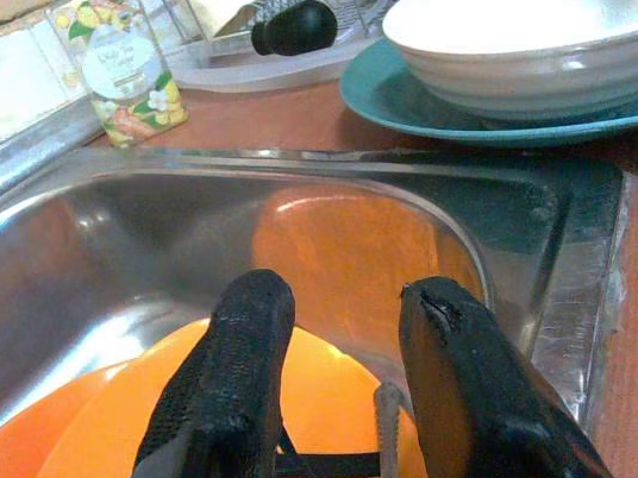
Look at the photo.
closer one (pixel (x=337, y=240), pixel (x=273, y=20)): pixel (x=337, y=240)
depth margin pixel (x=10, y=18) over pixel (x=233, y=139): 6.0cm
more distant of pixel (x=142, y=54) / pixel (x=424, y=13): pixel (x=142, y=54)
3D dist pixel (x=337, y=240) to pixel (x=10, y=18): 39.5cm
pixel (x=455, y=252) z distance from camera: 22.3cm
